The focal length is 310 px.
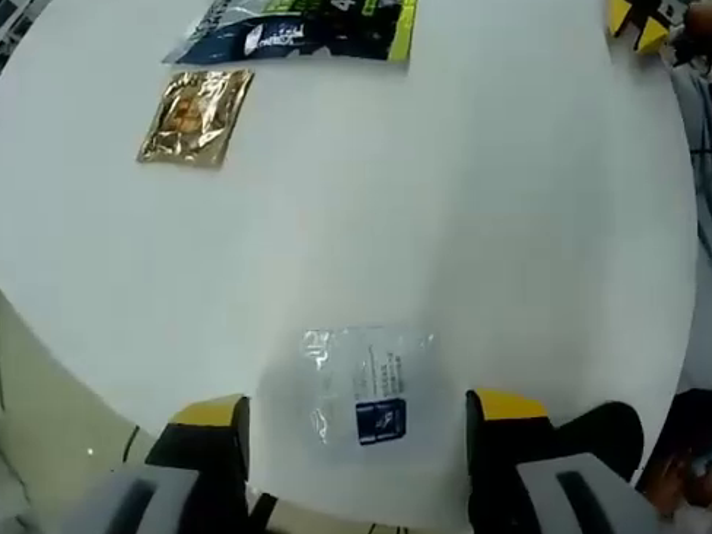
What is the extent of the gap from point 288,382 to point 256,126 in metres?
0.123

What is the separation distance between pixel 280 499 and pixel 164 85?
0.250m

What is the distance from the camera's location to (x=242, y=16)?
0.144 meters

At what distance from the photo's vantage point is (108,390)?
12.9 centimetres

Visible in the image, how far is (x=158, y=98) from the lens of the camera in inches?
5.67

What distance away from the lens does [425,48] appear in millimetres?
139

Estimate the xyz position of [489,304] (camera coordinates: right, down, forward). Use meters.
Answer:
(0.058, 0.017, 0.126)

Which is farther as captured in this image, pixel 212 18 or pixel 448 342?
pixel 212 18

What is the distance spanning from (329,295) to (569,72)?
20.6cm

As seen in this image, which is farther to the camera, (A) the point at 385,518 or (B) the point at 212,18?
(B) the point at 212,18

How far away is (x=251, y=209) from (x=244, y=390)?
0.272ft

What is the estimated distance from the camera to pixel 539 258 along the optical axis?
0.127 metres

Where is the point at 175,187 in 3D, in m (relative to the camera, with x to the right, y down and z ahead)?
(-0.094, -0.041, 0.137)

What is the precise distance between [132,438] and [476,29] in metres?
0.327

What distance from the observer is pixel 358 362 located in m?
0.126

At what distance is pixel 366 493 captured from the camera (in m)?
0.119

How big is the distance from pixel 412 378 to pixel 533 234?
86 mm

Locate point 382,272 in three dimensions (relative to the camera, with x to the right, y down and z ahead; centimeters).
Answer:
(1.1, 0.2, 12.9)

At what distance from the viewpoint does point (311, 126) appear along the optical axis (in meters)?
0.137

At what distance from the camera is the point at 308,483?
0.397 ft

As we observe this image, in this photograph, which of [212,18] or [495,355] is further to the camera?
[212,18]
